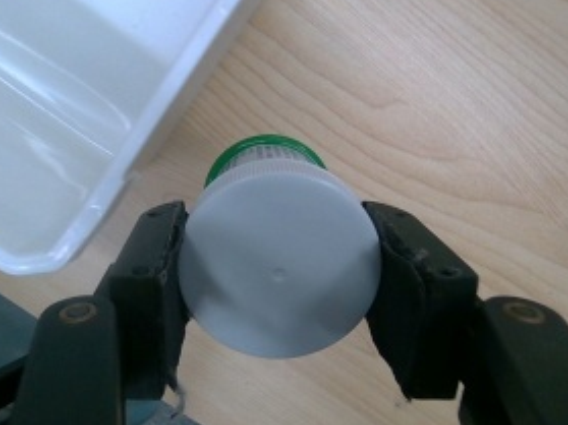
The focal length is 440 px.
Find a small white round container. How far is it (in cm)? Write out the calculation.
Position in the image: (281, 257)
Edges: (194, 212), (373, 294)
Size in pixels = √((373 - 194)² + (294 - 212)²) = 197 px
True size ≈ 3.8 cm
Depth = focal length · true size / size in pixels = 440 · 3.8 / 197 = 8.5 cm
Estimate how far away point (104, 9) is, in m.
0.240
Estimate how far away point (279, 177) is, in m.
0.079
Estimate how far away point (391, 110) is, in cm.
24.9
